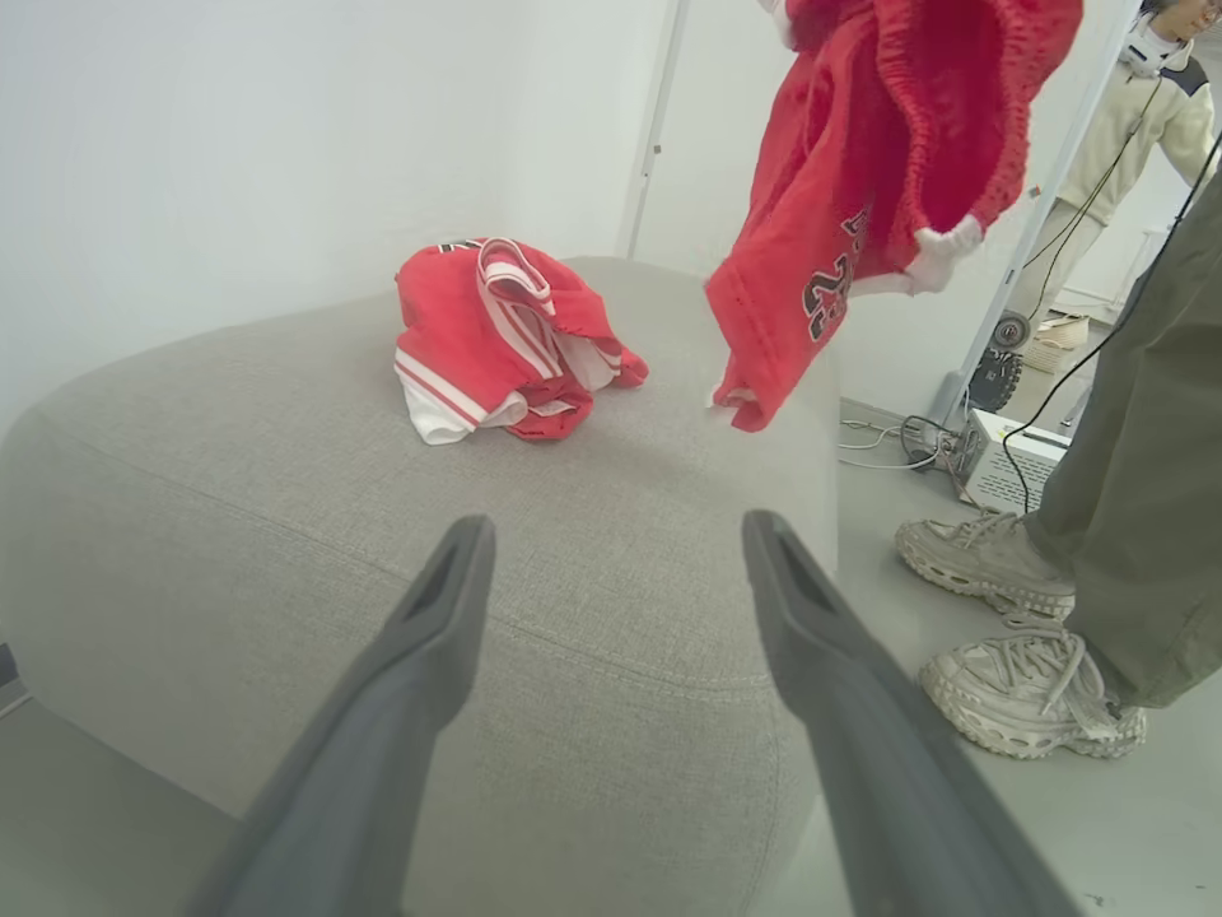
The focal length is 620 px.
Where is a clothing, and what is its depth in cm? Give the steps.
Pixel: (507, 345)
Endpoints: (398, 344), (612, 334)
Span in the image = sqrt((612 - 398)^2 + (344 - 334)^2) = 214 px
Actual span: about 14.1 cm
Depth = focal length * actual span / span in the image = 620 * 14.1 / 214 = 40.9 cm
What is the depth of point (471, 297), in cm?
42.1
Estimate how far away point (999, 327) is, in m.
1.97
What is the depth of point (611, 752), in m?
0.29
